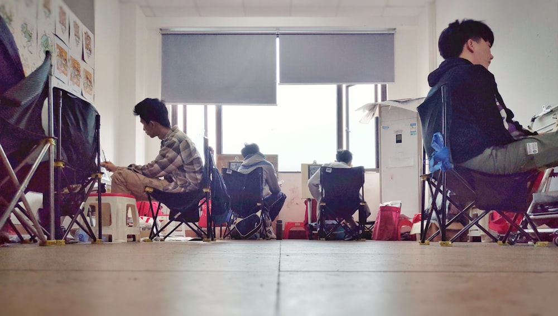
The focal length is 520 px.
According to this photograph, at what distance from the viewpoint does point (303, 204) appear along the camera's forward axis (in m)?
7.35

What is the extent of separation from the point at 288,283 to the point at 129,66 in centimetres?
668

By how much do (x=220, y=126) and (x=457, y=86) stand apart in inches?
215

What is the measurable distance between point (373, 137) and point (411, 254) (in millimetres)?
6141

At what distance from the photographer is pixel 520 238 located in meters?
3.30

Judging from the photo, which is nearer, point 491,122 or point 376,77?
point 491,122

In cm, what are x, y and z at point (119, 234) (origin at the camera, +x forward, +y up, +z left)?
(342, -50, 104)

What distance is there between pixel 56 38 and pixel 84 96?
33.7 inches

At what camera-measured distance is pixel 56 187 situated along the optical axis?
95.0 inches

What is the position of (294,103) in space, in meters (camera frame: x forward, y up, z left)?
(7.74, 0.80, -0.24)

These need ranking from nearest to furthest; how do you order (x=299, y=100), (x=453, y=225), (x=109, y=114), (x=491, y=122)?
(x=491, y=122) → (x=453, y=225) → (x=109, y=114) → (x=299, y=100)

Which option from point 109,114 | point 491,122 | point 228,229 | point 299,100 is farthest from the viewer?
point 299,100

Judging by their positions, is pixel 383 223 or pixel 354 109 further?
pixel 354 109

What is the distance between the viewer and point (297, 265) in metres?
1.17

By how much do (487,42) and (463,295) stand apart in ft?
7.63

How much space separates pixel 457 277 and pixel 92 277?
24.2 inches

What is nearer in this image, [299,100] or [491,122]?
[491,122]

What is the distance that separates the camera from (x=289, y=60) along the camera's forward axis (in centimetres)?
750

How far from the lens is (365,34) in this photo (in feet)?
24.6

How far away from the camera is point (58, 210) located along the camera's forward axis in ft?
7.74

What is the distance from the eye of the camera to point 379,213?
18.1 ft

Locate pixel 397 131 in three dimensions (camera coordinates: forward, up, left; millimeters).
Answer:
(6688, 335, -1508)

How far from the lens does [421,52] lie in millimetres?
7289
